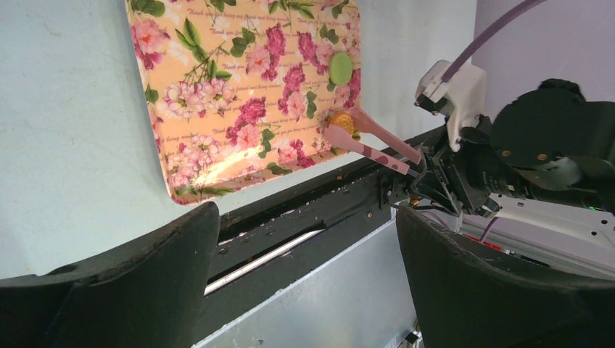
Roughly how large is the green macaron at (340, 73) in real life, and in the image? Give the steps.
Real size: about 4.4 cm
Endpoints: (340, 52), (340, 85)
Size in pixels = 85 - 52 = 33 px
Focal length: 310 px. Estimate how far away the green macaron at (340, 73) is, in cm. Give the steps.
Depth = focal length * real size / size in pixels = 310 * 4.4 / 33 = 41.3 cm
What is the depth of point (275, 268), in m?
0.445
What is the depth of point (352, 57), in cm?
45.0
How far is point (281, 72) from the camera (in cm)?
37.9
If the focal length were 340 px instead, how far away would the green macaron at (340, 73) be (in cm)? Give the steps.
Depth = focal length * real size / size in pixels = 340 * 4.4 / 33 = 45.3 cm
